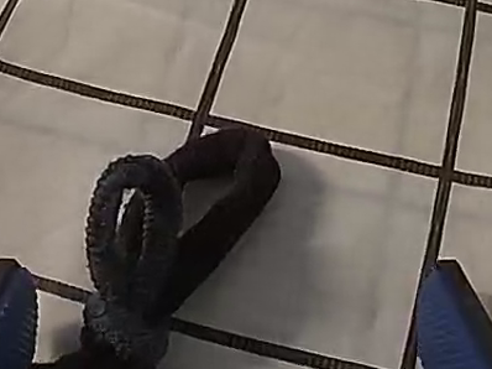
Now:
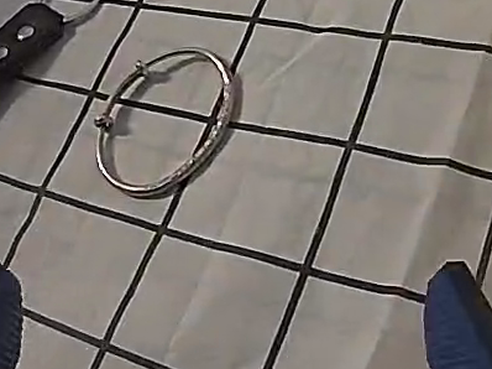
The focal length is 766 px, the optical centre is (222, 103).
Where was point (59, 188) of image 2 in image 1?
out of view
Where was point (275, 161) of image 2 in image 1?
out of view
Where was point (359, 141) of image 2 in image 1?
out of view
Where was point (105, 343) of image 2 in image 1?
out of view
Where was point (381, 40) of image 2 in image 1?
out of view
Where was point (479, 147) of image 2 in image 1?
out of view
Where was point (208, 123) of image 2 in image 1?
out of view
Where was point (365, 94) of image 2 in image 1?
out of view
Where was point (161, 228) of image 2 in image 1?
out of view
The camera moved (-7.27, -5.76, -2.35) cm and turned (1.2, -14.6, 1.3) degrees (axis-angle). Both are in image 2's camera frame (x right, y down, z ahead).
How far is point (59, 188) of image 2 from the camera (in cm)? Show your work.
In image 1: out of view, so can't triangulate
Depth ≈ 24.4 cm
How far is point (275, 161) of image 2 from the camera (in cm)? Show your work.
In image 1: out of view, so can't triangulate
Depth ≈ 22.5 cm
